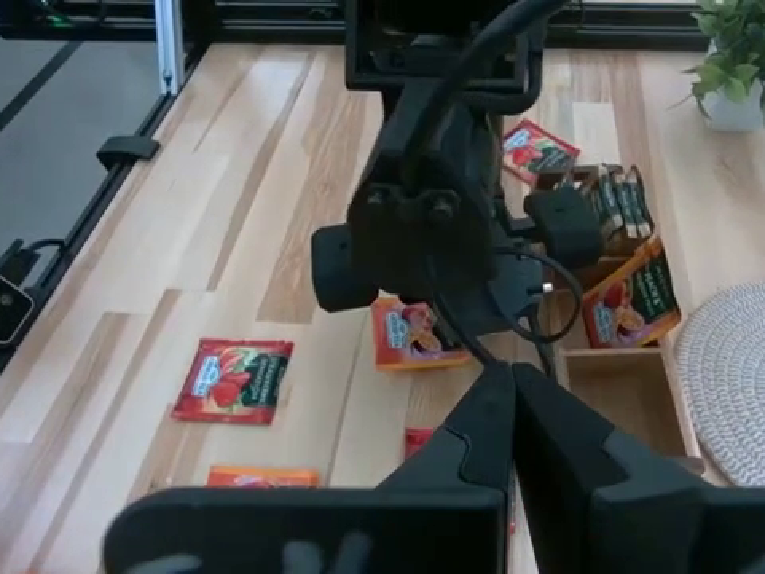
**Question:** Can the hand, opened 5 centimeters, get around the red strawberry sachet seen at (230, 388)? (Y/N)
**Answer:** N

**Question:** Find the distance between the red strawberry sachet seen at (230, 388) and the camera. Reply in plain English.
**Answer:** I'd say 37.9 centimeters.

